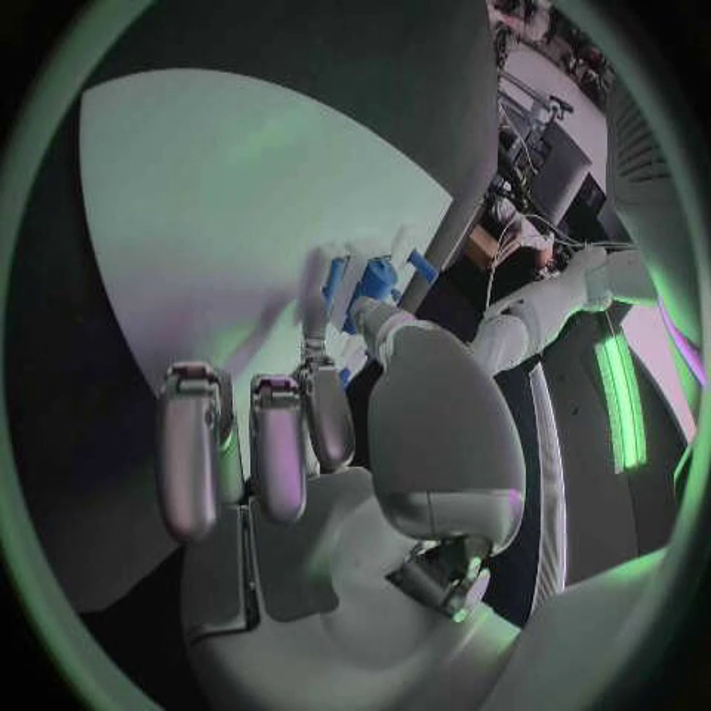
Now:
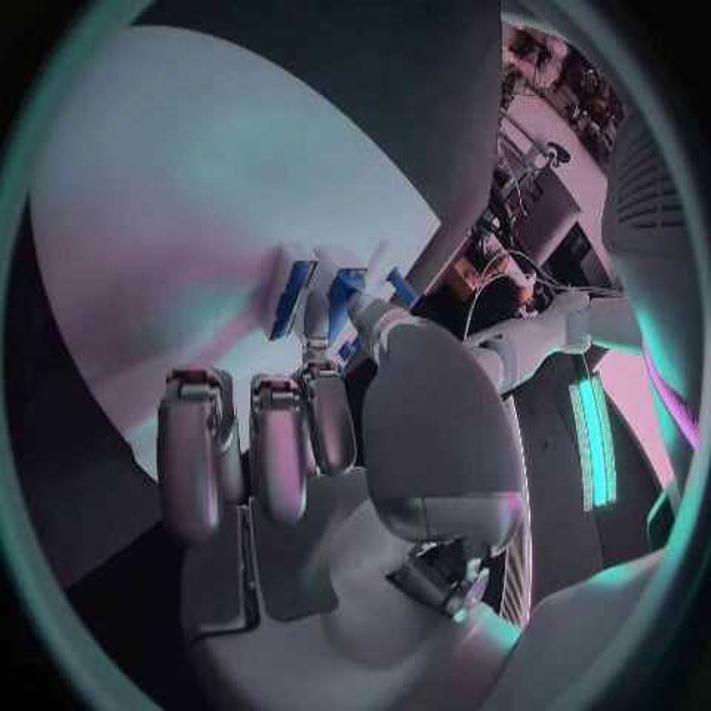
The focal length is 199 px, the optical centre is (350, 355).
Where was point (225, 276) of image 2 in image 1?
[274, 280]
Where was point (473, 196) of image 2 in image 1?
[481, 166]
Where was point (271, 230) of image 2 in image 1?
[310, 235]
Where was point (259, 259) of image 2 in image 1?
[301, 262]
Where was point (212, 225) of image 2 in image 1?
[262, 239]
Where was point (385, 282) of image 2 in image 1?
[407, 263]
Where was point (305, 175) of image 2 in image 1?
[334, 184]
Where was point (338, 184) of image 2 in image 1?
[361, 185]
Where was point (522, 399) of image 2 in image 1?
[549, 364]
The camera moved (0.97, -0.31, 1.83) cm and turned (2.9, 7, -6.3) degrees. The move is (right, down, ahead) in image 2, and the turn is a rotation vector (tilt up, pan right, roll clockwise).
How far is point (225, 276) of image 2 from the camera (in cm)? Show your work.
Same point in image 1: (274, 280)
Lens distortion: too large to triangulate
Depth ≈ 8.7 cm
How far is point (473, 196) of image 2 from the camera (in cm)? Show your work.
Same point in image 1: (481, 166)
Lens distortion: too large to triangulate
Depth ≈ 31.5 cm
